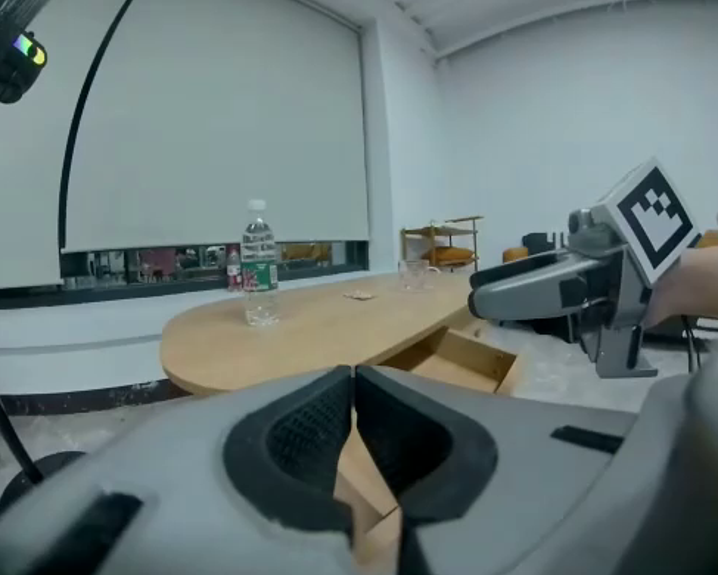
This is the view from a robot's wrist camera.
Is the spot at (230,252) or is the spot at (403,187) the farther one from the camera?
The spot at (403,187)
Along the viewing direction, how far away is the spot at (350,171)?
1.438 meters
Tell me the distance from the viewpoint to the spot at (288,83).
1.011 meters
I'm wondering how far the spot at (490,382) is from the spot at (403,187).
1.464 meters
Work out which of the spot at (403,221) and the spot at (516,298) is closer to the camera.
The spot at (516,298)
What depth would a depth sensor at the camera report for the spot at (490,382)?
0.364 meters
What's the as-the-crow-flies distance from the spot at (516,298) to the spot at (288,83)?
1.641 meters
